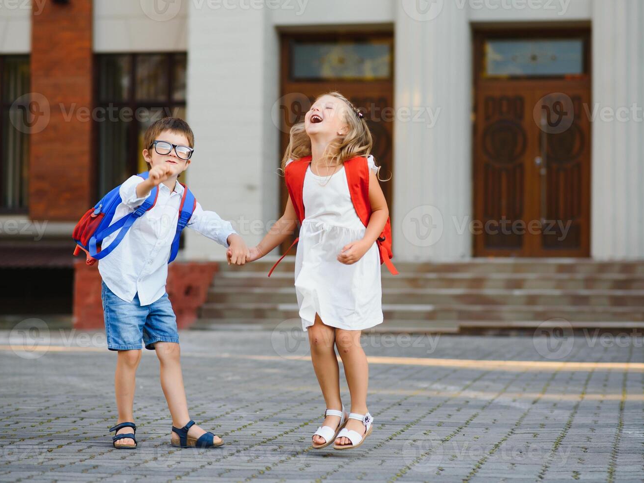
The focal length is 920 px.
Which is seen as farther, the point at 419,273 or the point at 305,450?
the point at 419,273

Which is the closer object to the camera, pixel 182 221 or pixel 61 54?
pixel 182 221

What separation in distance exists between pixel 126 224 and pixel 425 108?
34.1 feet

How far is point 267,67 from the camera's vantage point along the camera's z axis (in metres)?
15.2

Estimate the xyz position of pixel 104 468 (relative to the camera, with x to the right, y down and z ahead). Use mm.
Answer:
(-941, 980, 3988)

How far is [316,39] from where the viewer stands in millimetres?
16079

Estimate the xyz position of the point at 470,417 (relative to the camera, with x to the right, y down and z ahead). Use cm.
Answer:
(90, 106, 557)

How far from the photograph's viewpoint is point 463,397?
6.50m

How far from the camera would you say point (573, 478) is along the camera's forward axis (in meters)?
3.83

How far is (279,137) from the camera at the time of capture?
1592cm

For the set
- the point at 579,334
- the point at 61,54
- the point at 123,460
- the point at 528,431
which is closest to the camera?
the point at 123,460

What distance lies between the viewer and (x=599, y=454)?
14.3ft

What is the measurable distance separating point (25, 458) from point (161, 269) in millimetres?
1120

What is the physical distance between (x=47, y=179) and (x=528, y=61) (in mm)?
8839

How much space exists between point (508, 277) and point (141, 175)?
9.17 m

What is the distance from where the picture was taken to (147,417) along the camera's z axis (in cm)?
555

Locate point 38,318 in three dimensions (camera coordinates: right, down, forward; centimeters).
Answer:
(-506, 137, 1649)

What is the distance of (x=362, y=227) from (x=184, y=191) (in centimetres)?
99

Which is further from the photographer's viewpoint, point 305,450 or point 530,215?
point 530,215

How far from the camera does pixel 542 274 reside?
13.2 m

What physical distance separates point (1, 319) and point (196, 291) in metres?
5.02

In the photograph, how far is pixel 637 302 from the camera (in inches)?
490

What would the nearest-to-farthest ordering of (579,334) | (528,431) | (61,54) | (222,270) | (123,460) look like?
(123,460), (528,431), (579,334), (222,270), (61,54)
